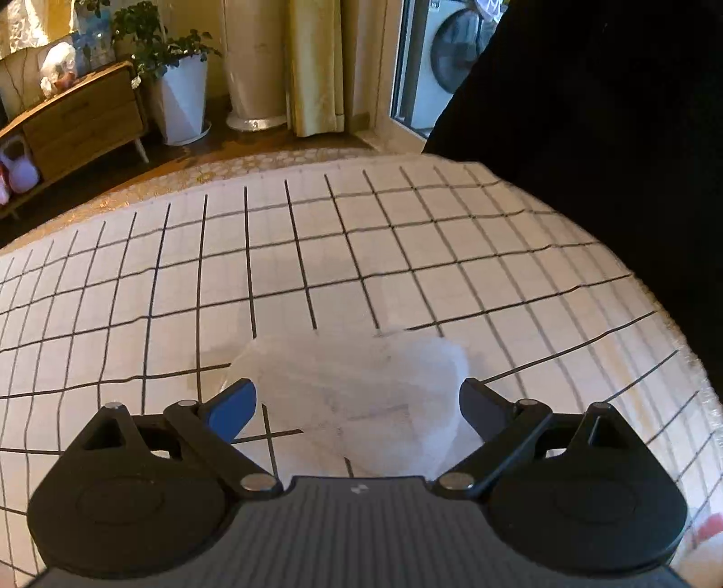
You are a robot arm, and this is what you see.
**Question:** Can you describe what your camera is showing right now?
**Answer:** My gripper is over a table covered in a white cloth with a dark grid pattern, with a thin, translucent white item lying on it and a room with a plant and a wooden cabinet behind.

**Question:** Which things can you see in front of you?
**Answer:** I can see a translucent white item, a checked cloth, a potted plant, a wooden cabinet, a yellowish curtain, a washing machine and my black gripper.

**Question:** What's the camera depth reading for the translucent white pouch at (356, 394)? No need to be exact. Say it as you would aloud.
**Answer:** eighteen centimetres

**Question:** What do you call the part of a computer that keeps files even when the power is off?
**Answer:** Storage drive

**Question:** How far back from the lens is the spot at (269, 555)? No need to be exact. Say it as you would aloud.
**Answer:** four centimetres

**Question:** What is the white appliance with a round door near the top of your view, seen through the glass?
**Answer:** It's a front-loading washing machine.

